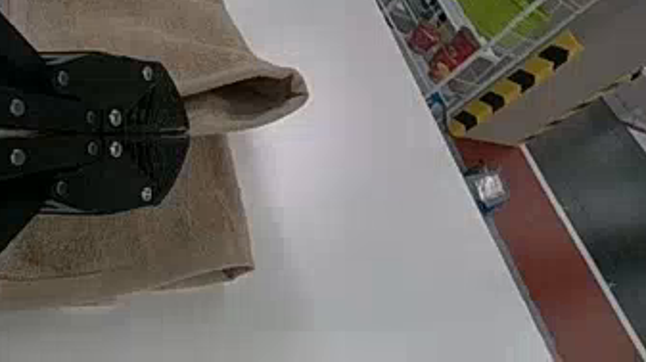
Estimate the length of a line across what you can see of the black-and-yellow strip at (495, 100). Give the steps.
Physical size ≈ 80.2 cm
Edge pixels: (451, 133), (576, 40)
Size in the image = √((576 − 451)² + (133 − 40)²) = 156 px
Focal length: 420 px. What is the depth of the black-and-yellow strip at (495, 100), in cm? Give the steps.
Depth = focal length × physical size ÷ size in the image = 420 × 80.2 ÷ 156 = 215.9 cm
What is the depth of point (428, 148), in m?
0.575
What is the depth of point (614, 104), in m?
5.837
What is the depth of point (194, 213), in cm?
29.7
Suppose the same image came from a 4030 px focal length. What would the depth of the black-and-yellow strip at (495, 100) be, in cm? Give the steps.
Depth = focal length × physical size ÷ size in the image = 4030 × 80.2 ÷ 156 = 2071.8 cm
